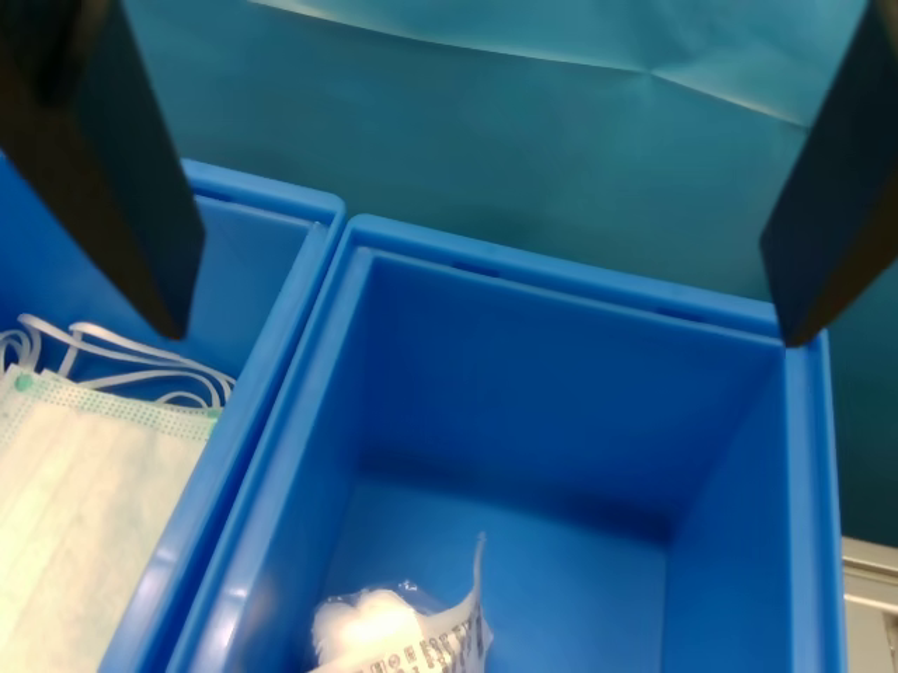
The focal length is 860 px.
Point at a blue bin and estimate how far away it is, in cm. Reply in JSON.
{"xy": [627, 428], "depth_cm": 31.9}
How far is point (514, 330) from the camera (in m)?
0.289
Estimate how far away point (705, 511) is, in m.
0.322
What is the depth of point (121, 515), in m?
0.324
